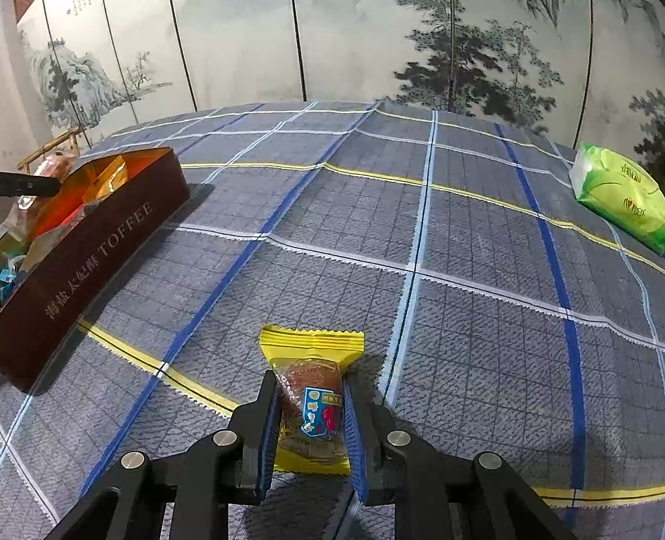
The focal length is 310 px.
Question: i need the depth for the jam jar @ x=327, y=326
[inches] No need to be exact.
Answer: I can't spot any jam jar.

Question: Find a reddish-brown sweet and give the pixel.
Answer: x=311, y=391

Question: At which pixel can you see the blue-grey checked woven tablecloth, and how far away, in inches?
Answer: x=457, y=212, 9 inches

